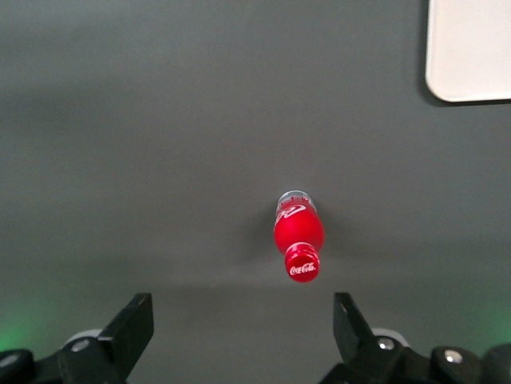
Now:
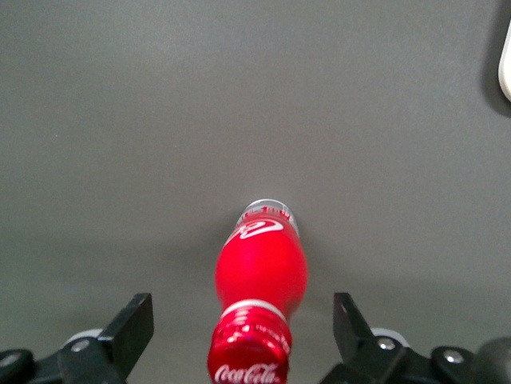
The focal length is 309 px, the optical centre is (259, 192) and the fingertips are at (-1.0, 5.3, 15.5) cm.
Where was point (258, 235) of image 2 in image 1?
[294, 214]
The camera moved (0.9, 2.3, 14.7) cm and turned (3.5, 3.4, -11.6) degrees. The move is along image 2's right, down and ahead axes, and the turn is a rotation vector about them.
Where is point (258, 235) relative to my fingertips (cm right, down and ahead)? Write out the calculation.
In image 1: (294, 214)
Lens distortion: small, but there's too little parallax to triangulate reliably
Depth by eye ≈ 16.4 cm
Right of the camera = (x - centre x) * depth / focal length = (258 - 259) * 16.4 / 309 = -0.1 cm
Down from the camera = (y - centre y) * depth / focal length = (235 - 192) * 16.4 / 309 = 2.3 cm
Offset = (right, down, depth) - fingertips = (-0.1, 2.3, 16.4) - (-1.0, 5.3, 15.5) = (0.9, -3.0, 0.9) cm
Between the fingers? no
